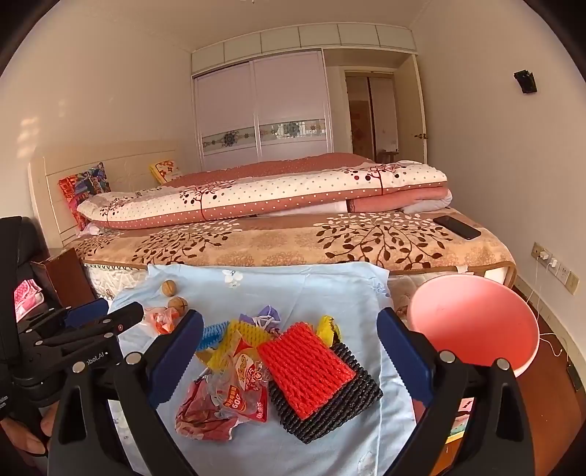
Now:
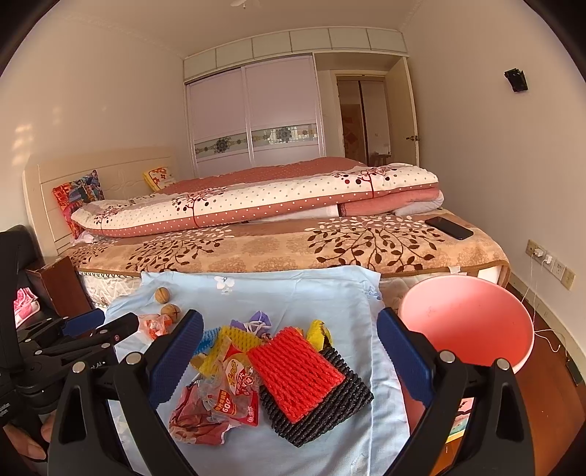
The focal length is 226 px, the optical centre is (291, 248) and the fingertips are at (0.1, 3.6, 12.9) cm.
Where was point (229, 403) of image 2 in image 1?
[239, 398]
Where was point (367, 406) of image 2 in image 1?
[376, 404]
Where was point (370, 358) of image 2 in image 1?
[379, 355]
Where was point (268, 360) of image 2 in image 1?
[278, 356]
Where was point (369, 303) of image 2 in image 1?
[378, 300]
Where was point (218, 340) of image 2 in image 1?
[227, 335]
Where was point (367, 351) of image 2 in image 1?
[376, 347]
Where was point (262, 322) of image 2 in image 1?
[270, 317]
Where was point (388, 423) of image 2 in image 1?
[396, 420]
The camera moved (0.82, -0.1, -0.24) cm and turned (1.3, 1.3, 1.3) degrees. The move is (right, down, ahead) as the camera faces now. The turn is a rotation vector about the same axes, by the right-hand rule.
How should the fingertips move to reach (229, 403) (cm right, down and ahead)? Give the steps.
Same point in image 1: (239, 398)
Lens distortion: too large to triangulate
Depth by eye ≈ 16.3 cm
Right of the camera ≈ -5.5 cm
Down from the camera ≈ 13.9 cm
Offset = (right, down, depth) - fingertips = (-5.5, 13.9, 16.3) - (0.1, 3.6, 12.9) = (-5.6, 10.3, 3.4) cm
Between the fingers? no
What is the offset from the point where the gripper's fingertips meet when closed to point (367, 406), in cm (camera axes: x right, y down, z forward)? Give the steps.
Same point in image 1: (376, 404)
Lens distortion: too large to triangulate
Depth by eye ≈ 17.7 cm
Right of the camera ≈ 7.7 cm
Down from the camera ≈ 15.9 cm
Offset = (right, down, depth) - fingertips = (7.7, 15.9, 17.7) - (0.1, 3.6, 12.9) = (7.6, 12.3, 4.8) cm
Between the fingers? no
